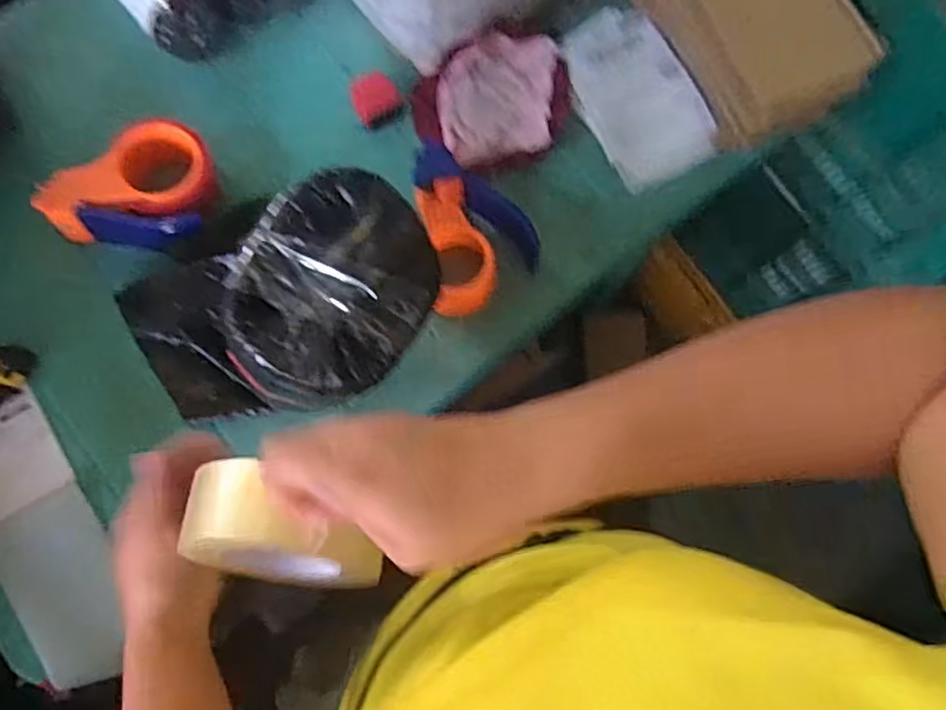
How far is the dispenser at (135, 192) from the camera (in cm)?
65.7
